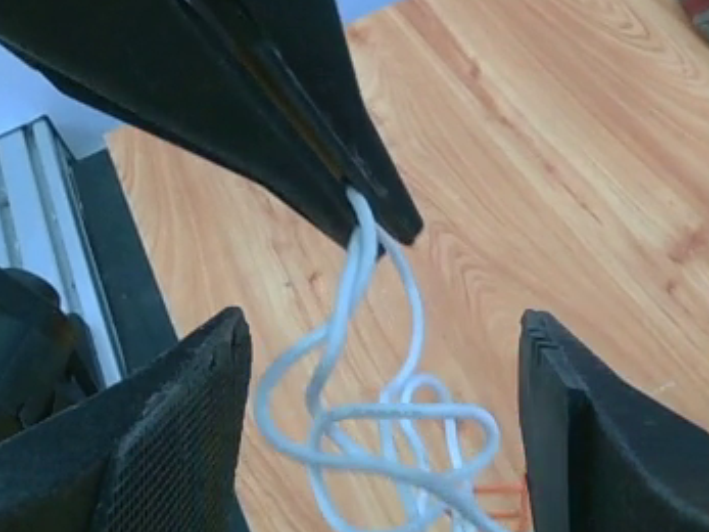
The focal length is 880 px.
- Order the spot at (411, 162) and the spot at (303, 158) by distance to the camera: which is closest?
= spot at (303, 158)
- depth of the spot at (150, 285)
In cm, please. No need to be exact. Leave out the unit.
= 57
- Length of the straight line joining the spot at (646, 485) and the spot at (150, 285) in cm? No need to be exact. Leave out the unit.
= 52
